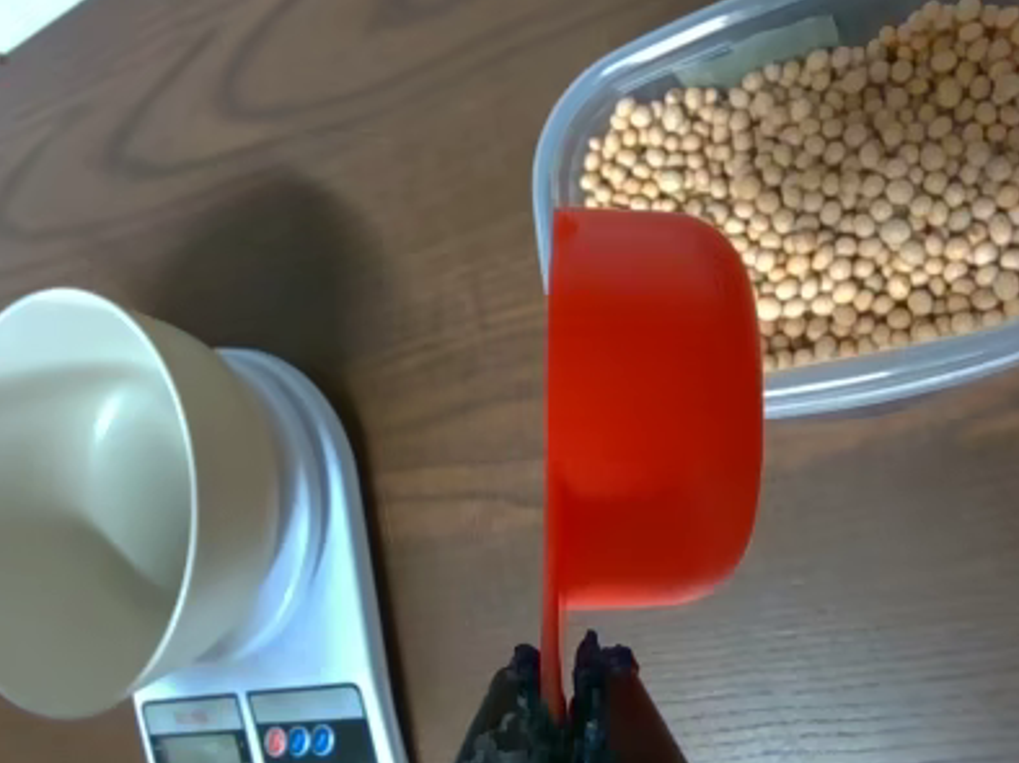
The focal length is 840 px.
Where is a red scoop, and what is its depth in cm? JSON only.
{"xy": [655, 340], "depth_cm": 10.0}
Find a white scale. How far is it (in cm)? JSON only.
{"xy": [270, 725], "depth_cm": 38.0}
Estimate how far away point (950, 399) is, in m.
0.28
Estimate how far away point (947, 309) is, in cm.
23.2
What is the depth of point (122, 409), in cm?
39.1
